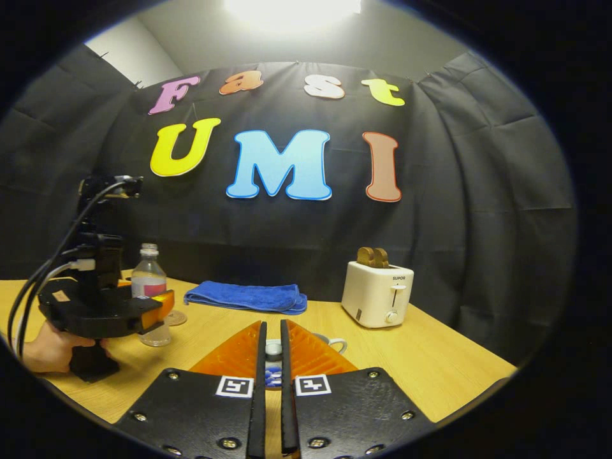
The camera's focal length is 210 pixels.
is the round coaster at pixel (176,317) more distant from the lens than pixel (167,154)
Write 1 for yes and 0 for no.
0
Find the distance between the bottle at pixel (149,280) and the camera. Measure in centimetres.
22.8 centimetres
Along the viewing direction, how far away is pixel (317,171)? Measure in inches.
26.1 inches
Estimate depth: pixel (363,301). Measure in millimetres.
448 millimetres
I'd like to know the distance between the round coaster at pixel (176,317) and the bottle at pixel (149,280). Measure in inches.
7.6 inches
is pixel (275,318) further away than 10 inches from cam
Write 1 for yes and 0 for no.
1
